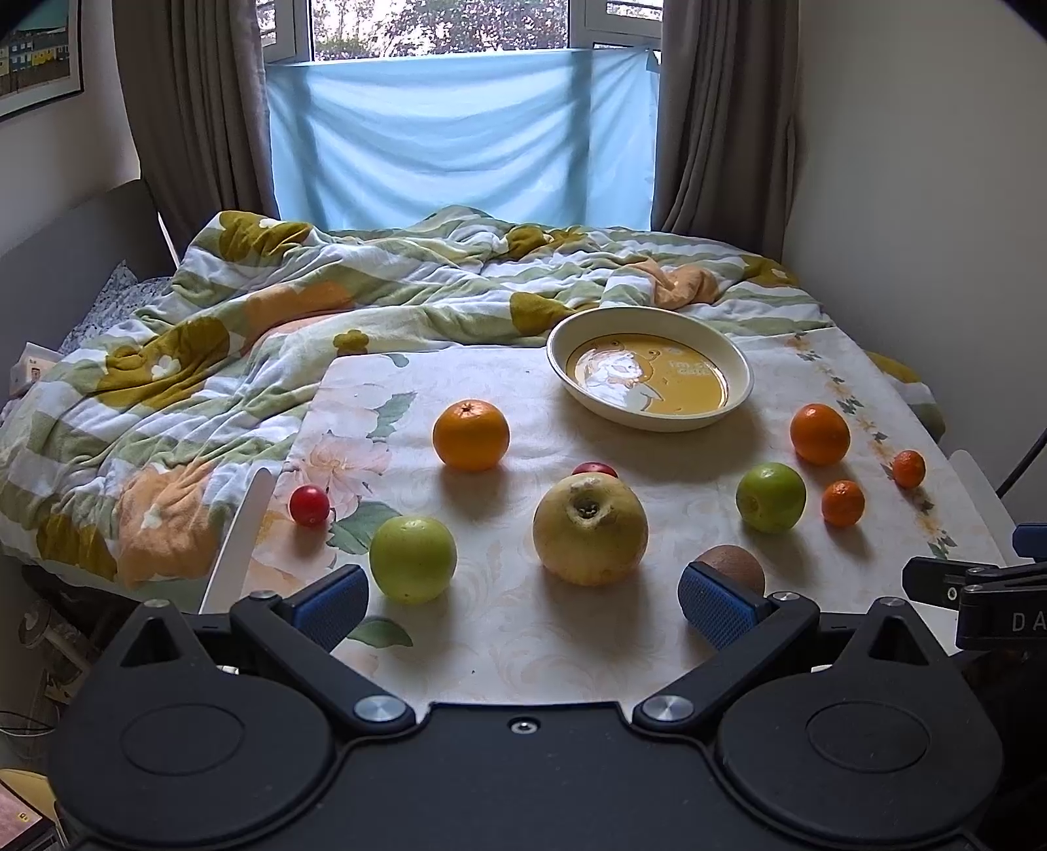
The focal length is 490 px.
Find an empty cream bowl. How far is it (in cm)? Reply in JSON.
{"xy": [649, 367], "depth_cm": 47.5}
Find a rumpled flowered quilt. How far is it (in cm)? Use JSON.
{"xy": [275, 326], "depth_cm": 87.8}
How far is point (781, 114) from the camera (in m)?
1.069
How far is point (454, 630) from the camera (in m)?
0.281
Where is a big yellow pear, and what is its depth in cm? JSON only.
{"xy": [589, 529], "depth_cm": 27.3}
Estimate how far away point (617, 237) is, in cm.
128.0
